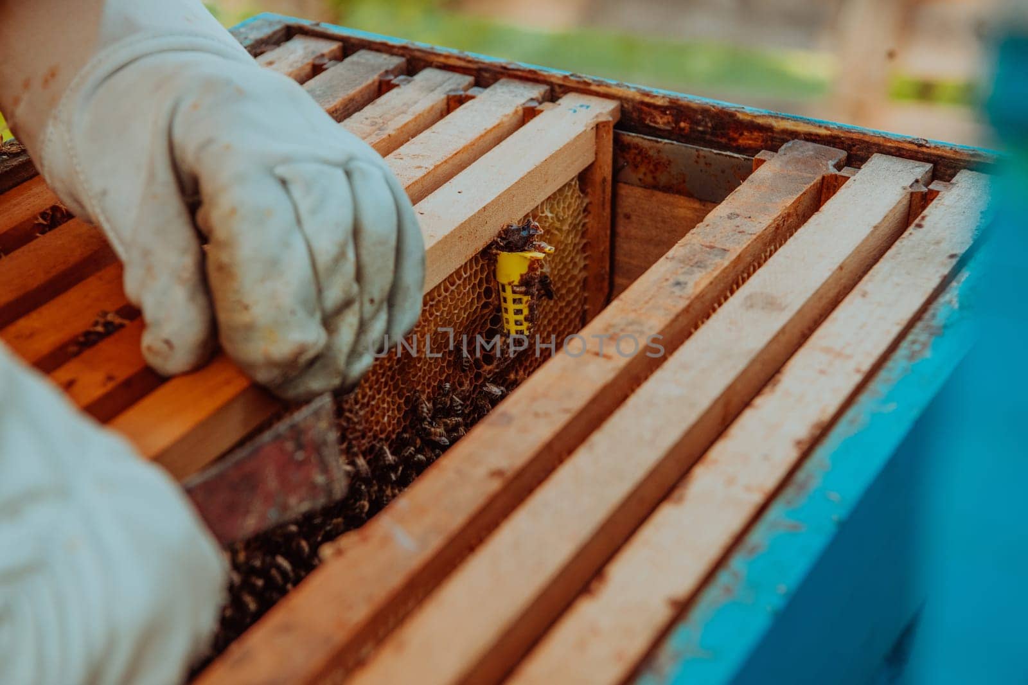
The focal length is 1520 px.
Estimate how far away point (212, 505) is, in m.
0.580
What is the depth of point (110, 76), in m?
0.654
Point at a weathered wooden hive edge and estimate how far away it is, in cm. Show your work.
Location: (644, 101)
Opposite edges: (232, 29), (988, 168)
Size in pixels = √((988 − 232)² + (168 − 29)²) = 769 px
Real size ≈ 43.0 cm
Depth = focal length × real size ÷ size in pixels = 1520 × 43.0 ÷ 769 = 85.0 cm
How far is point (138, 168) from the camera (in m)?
0.632
